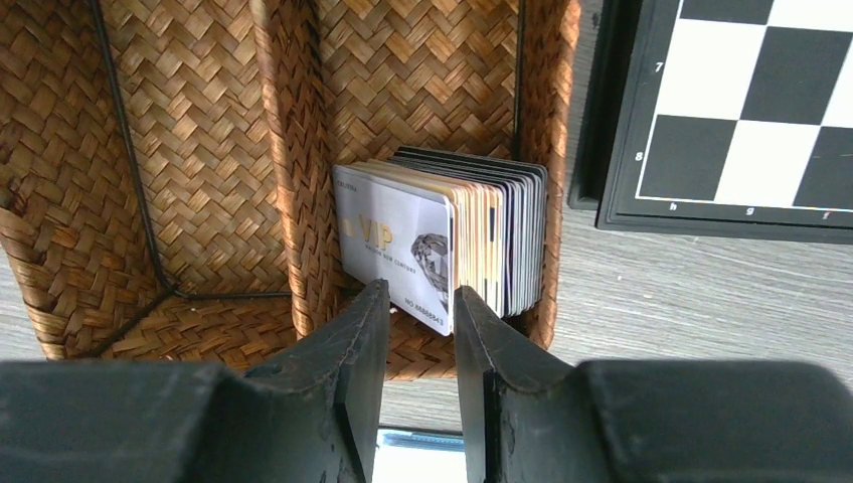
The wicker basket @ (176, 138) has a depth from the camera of 210 mm.
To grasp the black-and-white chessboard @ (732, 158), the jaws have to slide right.
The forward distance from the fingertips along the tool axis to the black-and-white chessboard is 64 mm.
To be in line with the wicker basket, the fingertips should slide 120 mm to the left.
